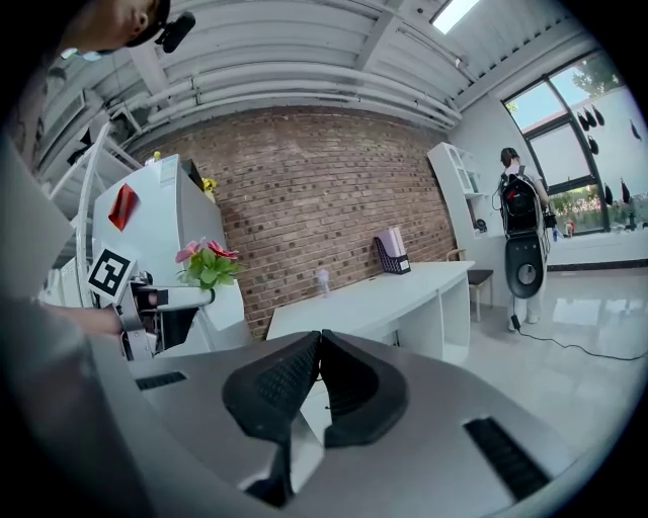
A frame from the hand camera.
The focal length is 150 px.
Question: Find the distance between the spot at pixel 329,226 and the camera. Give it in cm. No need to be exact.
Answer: The camera is 116 cm from the spot at pixel 329,226.

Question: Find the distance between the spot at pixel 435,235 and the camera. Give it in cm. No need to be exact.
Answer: The camera is 147 cm from the spot at pixel 435,235.

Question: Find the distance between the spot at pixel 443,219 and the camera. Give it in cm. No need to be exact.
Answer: The camera is 154 cm from the spot at pixel 443,219.

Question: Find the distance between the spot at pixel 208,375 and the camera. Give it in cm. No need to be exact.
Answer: The camera is 4 cm from the spot at pixel 208,375.

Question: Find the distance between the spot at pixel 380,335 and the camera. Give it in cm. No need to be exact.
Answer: The camera is 109 cm from the spot at pixel 380,335.

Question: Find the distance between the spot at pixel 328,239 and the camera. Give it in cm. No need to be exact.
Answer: The camera is 115 cm from the spot at pixel 328,239.

